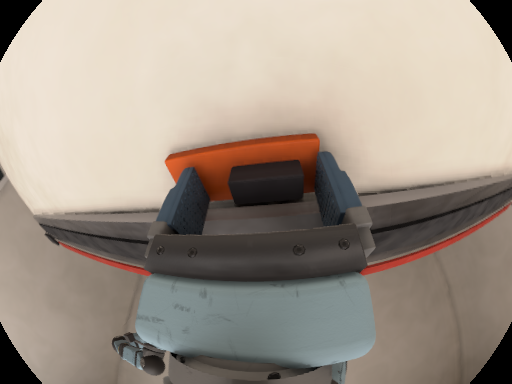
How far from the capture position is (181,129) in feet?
0.387

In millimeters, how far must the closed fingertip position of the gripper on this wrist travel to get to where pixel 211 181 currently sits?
37

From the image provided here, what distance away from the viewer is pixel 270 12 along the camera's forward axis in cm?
6.1

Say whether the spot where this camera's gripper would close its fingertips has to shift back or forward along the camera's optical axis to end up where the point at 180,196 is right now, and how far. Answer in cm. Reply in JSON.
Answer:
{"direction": "back", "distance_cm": 2.8}

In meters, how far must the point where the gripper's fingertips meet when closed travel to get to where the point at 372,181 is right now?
0.114

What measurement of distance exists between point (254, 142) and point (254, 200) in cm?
4.0

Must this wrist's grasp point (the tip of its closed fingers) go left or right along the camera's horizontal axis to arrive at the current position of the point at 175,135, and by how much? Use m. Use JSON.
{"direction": "left", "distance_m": 0.064}

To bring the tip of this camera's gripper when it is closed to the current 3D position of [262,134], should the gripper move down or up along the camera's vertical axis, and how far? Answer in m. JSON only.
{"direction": "up", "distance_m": 0.031}

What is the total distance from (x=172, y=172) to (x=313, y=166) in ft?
0.368

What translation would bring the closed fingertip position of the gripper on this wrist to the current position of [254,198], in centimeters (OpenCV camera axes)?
(-0.2, 1.5, -1.1)

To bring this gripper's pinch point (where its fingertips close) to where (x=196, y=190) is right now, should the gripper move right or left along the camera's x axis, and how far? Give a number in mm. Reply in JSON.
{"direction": "left", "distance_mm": 45}

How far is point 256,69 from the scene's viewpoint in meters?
0.089

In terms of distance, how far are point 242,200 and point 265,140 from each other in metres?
0.045

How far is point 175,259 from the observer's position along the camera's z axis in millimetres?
65

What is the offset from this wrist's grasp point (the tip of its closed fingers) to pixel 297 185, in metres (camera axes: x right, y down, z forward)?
(0.026, 0.007, -0.021)

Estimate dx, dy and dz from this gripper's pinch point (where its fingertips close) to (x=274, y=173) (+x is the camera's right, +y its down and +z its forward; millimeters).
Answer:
(11, -1, -21)

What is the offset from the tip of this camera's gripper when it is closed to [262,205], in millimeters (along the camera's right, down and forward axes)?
(6, 24, 40)

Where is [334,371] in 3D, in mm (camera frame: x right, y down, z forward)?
(63, 145, 74)

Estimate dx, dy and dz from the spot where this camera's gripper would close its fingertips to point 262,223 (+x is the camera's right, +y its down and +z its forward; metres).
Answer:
(0.005, 0.040, 0.026)

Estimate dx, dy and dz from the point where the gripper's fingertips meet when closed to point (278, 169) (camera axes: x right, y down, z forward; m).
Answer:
(0.014, -0.004, -0.018)
